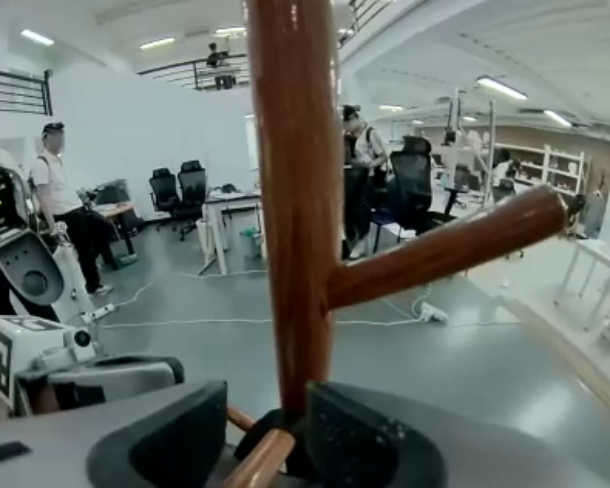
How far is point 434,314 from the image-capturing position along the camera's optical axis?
5.343 feet

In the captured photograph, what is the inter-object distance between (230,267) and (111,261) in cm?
189.5

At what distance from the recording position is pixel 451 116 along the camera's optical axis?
197.6cm

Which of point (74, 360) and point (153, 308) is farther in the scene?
point (153, 308)

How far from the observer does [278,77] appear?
2.88 inches

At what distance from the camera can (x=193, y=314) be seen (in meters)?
1.763

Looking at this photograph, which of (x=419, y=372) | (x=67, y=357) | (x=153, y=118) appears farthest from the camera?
(x=153, y=118)

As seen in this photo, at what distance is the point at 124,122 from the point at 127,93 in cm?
62.9

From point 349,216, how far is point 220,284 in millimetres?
1410

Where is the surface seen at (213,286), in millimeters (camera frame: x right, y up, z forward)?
(-902, -421, 2179)

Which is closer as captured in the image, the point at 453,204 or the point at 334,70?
the point at 334,70

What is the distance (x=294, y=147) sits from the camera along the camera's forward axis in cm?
8.2

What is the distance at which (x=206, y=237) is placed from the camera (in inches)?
104.50

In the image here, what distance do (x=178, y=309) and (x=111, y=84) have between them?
488.4cm

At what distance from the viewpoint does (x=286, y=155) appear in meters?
0.083

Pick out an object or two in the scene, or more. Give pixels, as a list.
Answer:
- short peg (252, 474)

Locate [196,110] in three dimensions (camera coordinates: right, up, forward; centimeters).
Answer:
(-206.2, 277.6, 411.4)

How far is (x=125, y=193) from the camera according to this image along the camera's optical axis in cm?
372.7
